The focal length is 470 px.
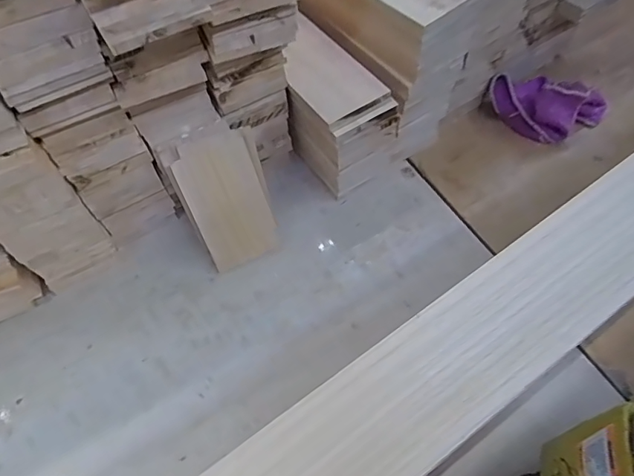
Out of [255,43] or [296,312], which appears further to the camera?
[296,312]

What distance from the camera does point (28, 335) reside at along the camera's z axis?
0.476 meters

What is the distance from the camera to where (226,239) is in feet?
1.574

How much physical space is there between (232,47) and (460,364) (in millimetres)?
300

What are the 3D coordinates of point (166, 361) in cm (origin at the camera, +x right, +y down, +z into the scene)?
(-14.6, 12.0, 45.0)

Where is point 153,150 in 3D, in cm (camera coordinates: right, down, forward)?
(-15.7, -8.4, 44.6)

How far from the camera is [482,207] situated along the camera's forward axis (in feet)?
1.678

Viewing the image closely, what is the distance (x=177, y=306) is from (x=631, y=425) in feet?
1.271

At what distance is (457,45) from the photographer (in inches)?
18.54

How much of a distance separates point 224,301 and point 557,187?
0.381 m

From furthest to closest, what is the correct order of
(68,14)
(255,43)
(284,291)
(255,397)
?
(284,291) > (255,397) > (255,43) > (68,14)

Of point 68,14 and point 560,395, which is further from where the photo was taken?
point 560,395

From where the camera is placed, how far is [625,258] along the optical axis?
0.333 meters

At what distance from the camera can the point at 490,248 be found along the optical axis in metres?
0.491

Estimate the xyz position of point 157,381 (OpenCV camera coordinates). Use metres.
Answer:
(-0.151, 0.136, 0.441)

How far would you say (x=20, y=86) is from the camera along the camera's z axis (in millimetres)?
334

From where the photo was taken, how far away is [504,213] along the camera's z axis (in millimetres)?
508

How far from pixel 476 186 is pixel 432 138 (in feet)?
0.256

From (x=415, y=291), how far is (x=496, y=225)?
0.386 feet

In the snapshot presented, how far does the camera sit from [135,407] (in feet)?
1.410

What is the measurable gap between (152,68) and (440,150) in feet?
1.091

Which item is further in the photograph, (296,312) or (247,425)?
(296,312)

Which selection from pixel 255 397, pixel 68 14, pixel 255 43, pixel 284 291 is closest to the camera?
pixel 68 14
